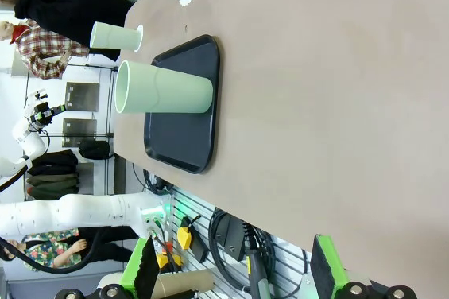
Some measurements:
1. In terms of distance to the camera, which is greater: the cup located at column 147, row 88 or the black tray located at column 179, row 138?
A) the cup
B) the black tray
B
2. Not the length, the width: how wide is the cup located at column 147, row 88?
A) 2.9in
B) 8.3in
C) 4.9in
D) 14.0in
A
